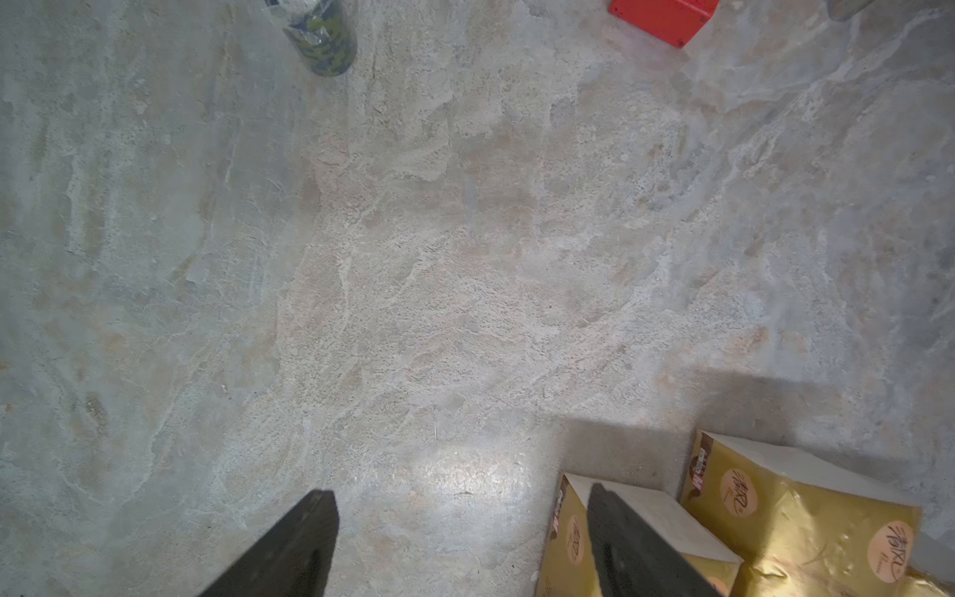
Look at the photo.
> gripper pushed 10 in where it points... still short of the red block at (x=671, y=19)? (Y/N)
N
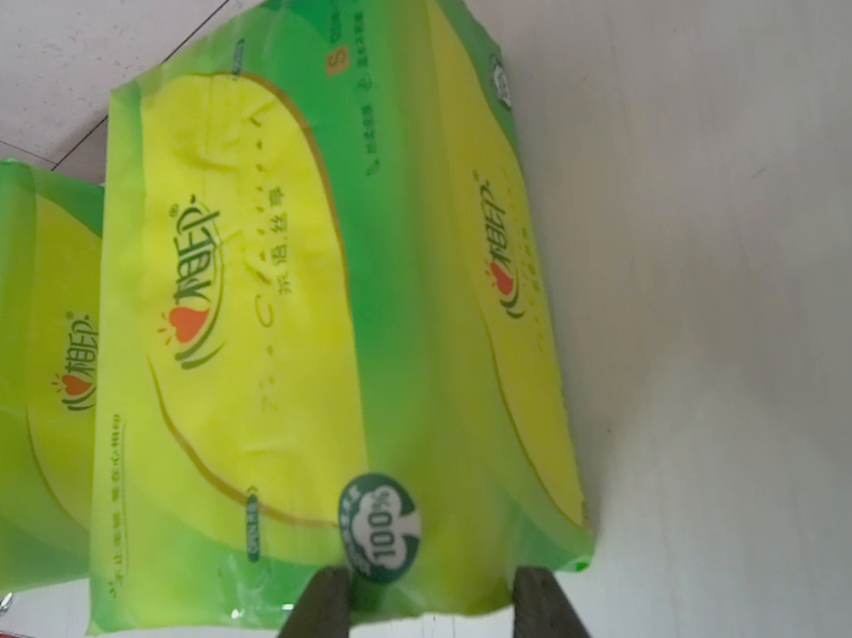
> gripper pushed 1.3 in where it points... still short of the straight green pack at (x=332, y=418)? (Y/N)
N
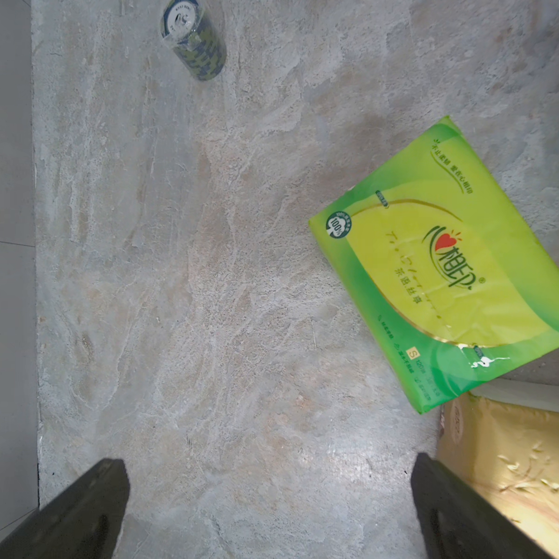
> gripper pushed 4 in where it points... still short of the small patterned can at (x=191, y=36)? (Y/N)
Y
